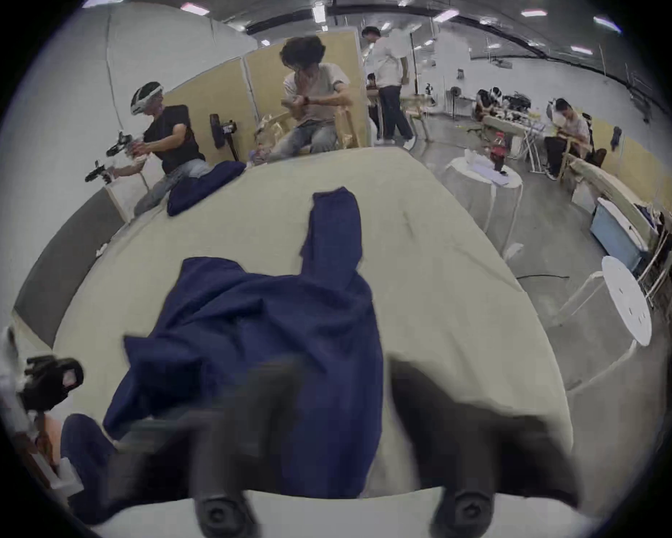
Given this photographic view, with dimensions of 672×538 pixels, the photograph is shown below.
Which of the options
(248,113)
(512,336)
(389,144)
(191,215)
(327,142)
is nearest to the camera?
(512,336)

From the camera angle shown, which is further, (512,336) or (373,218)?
(373,218)

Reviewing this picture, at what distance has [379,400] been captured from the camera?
179 mm

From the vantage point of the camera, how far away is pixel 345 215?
1.378 ft

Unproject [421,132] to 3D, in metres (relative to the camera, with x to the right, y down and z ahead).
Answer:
(1.413, -2.275, 2.765)

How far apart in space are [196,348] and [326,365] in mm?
177

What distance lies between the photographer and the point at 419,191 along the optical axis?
0.485m

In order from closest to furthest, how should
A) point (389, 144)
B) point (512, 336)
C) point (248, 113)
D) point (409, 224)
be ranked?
point (512, 336) < point (409, 224) < point (248, 113) < point (389, 144)

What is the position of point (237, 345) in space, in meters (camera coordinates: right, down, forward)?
(-0.105, 0.081, 0.194)

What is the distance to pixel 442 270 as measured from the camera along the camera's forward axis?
29.7cm

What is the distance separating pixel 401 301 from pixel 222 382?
9.99 inches

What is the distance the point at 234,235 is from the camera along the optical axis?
18.31 inches

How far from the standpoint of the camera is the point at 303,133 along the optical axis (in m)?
1.168

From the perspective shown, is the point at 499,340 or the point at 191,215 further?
the point at 191,215

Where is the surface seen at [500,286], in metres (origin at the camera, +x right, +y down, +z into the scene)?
(0.258, 0.027, 0.255)

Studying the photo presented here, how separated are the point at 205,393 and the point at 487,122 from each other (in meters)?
4.557

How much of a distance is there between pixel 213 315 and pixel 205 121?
83.95 inches

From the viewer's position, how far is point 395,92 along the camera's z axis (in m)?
1.968

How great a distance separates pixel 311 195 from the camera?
543 mm

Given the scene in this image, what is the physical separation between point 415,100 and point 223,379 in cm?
328.5

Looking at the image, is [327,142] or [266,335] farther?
[327,142]

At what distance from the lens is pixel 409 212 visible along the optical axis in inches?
16.49

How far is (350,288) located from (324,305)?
0.047 meters
